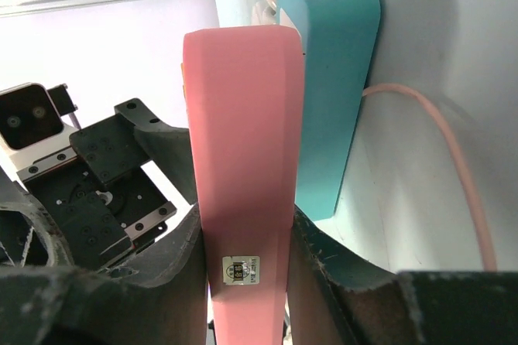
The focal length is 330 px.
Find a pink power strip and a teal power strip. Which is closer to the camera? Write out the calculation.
Pink power strip: pixel (241, 68), depth ≈ 8.5 cm
Teal power strip: pixel (331, 11), depth ≈ 13.0 cm
Comparison: 8.5 < 13.0
Closer to the camera: pink power strip
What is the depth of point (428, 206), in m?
0.131
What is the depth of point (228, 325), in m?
0.131
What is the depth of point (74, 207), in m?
0.222
